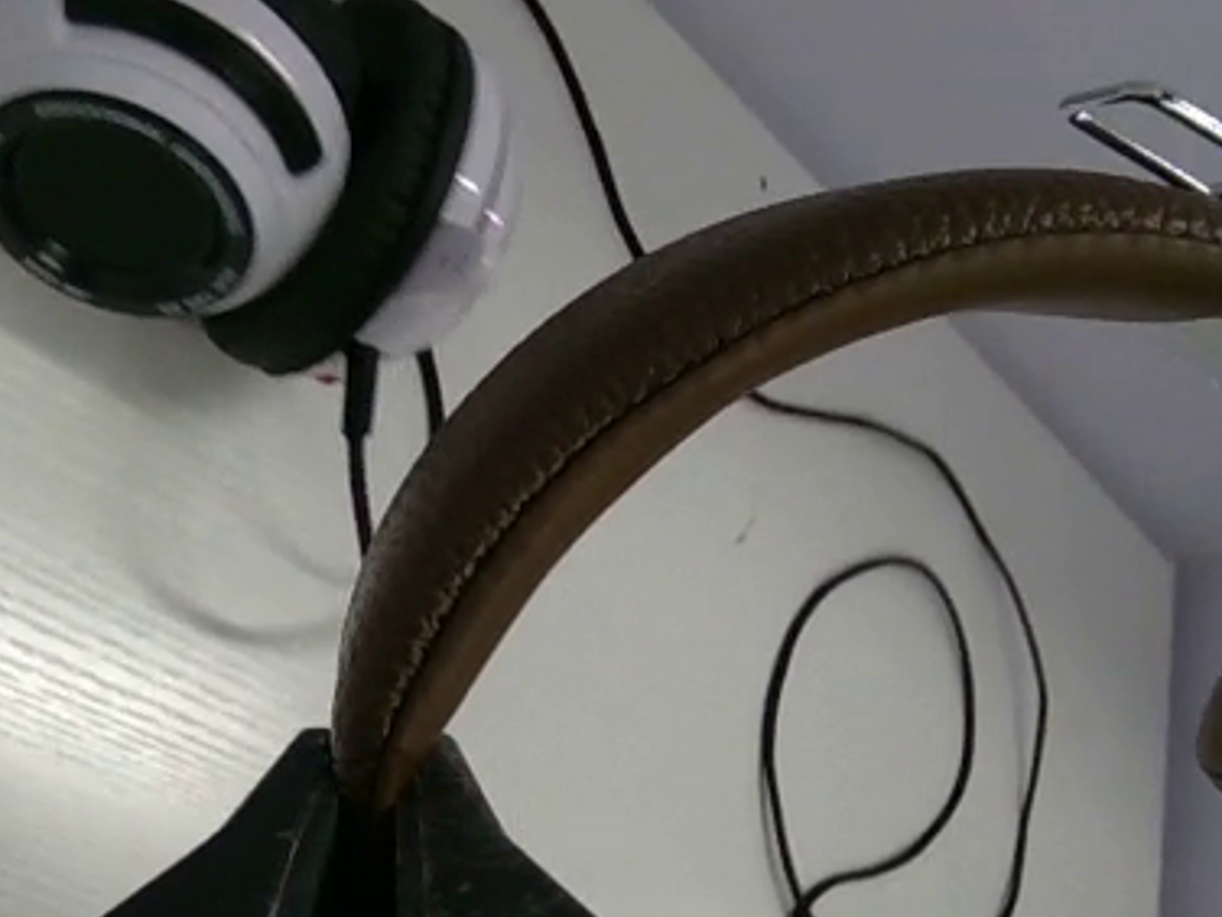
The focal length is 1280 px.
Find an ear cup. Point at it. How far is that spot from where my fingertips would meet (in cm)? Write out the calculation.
Where the fingertips would meet: at (375, 755), depth ≈ 14.9 cm
Ear cup: at (411, 53), depth ≈ 30.2 cm
Forward = object depth − fingertip depth = 30.2 − 14.9 = 15.3 cm
Right of the fingertips ≈ 0.2 cm
Down from the fingertips ≈ -15.0 cm
Distance = √(forward² + right² + down²) = √(15.3² + 0.2² + (-15.0)²) = 21.4 cm
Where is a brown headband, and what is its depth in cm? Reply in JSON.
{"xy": [752, 297], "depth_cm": 11.1}
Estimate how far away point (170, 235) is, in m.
0.289
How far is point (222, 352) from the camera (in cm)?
36.5
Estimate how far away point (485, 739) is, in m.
0.417
